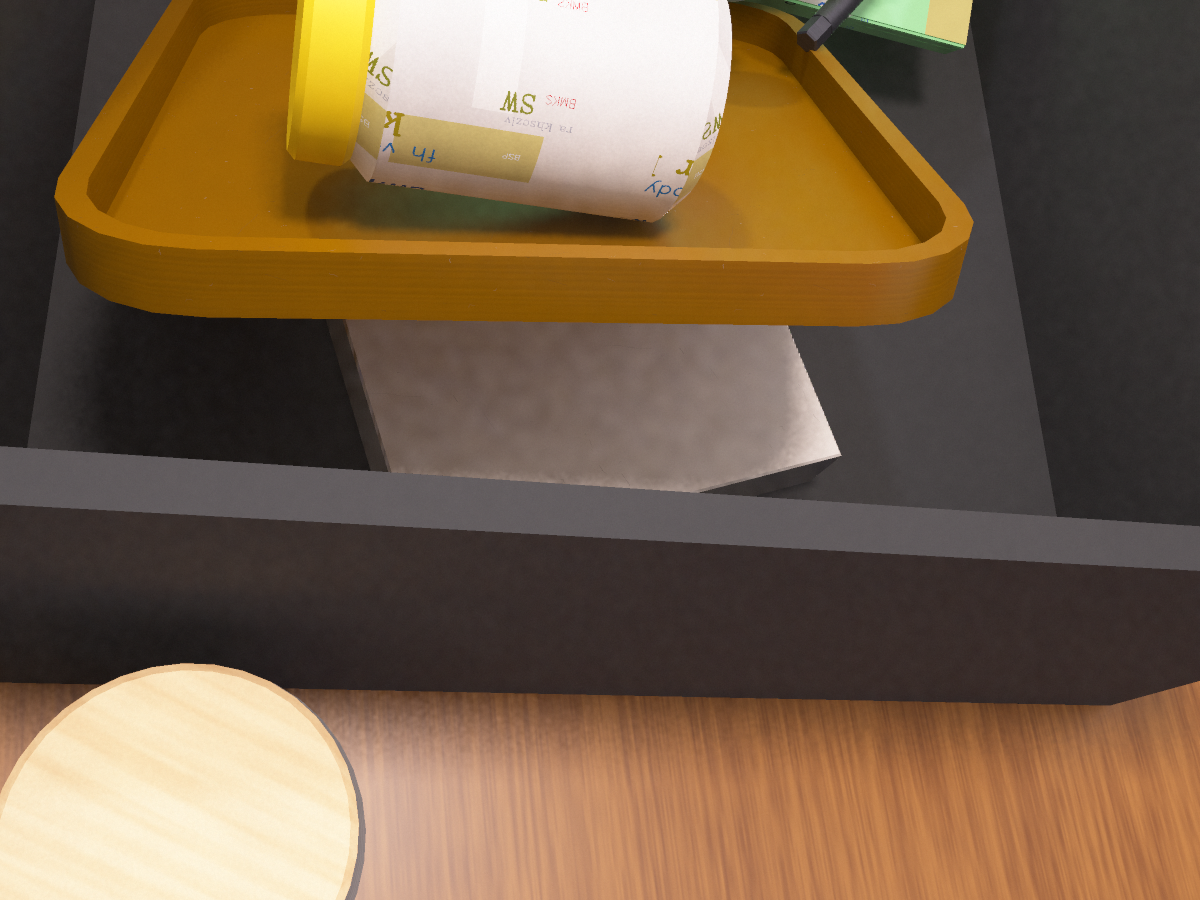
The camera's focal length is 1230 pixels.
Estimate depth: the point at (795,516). About 10.4 inches.
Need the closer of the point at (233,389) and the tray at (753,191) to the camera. The closer one is the tray at (753,191).
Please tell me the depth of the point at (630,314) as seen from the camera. 11.4 inches from the camera.
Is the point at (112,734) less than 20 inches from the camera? Yes.
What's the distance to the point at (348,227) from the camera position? It's about 12.4 inches away.
